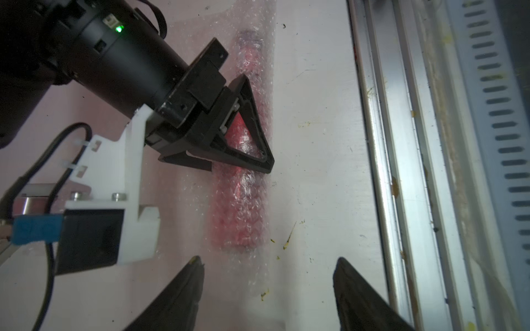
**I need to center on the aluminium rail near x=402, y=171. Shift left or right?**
Right

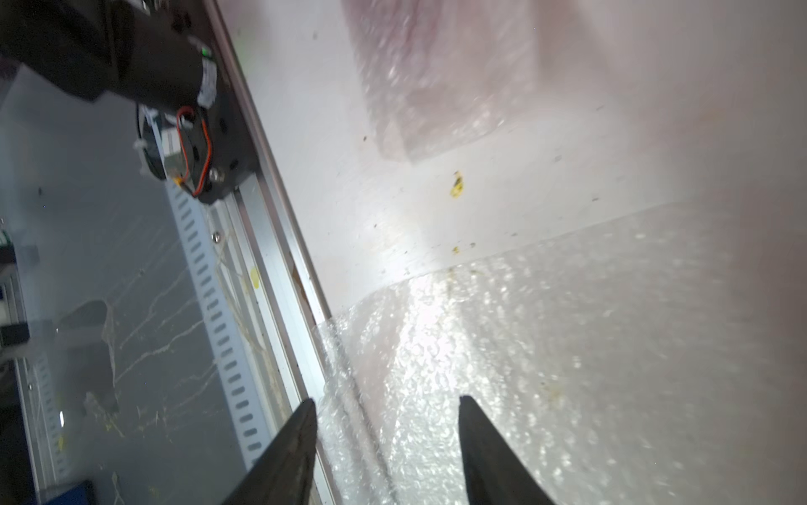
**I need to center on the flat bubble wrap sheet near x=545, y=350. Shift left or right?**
Right

